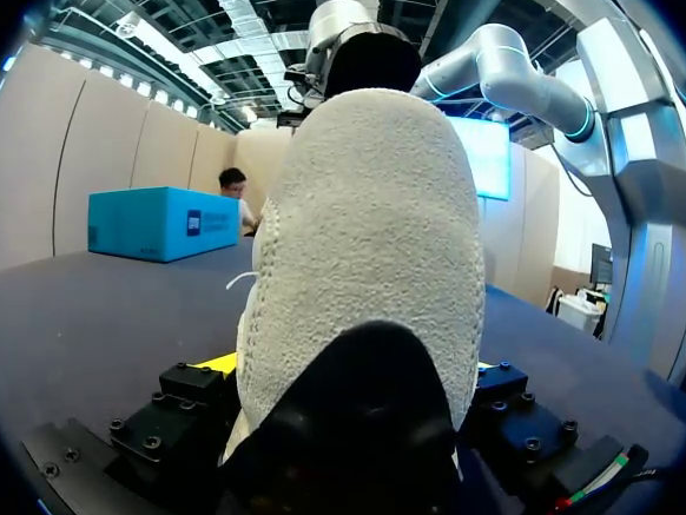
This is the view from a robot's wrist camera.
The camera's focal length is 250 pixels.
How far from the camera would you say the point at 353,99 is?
6.0 cm

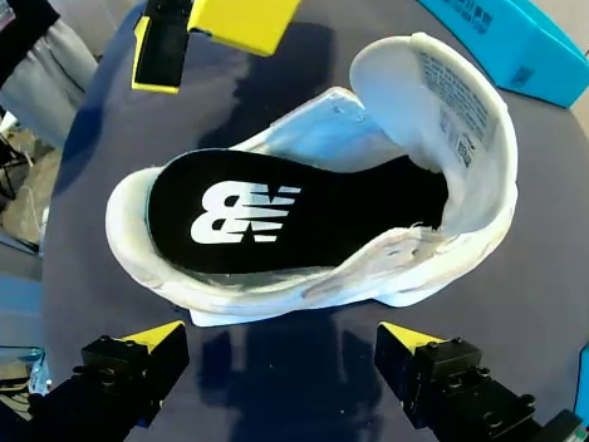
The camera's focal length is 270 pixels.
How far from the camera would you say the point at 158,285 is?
9.9 cm

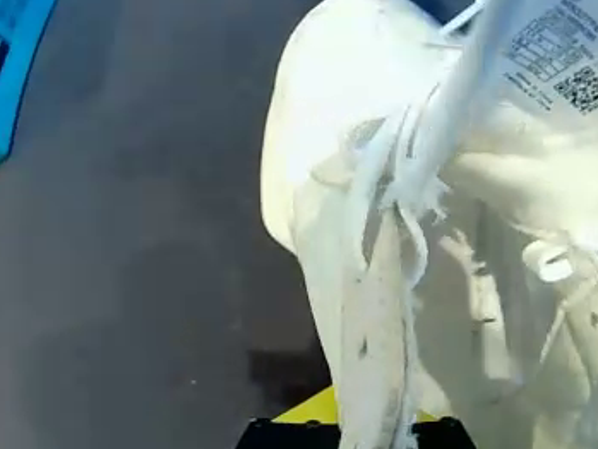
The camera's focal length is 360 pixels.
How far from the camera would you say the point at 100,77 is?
26.7 cm

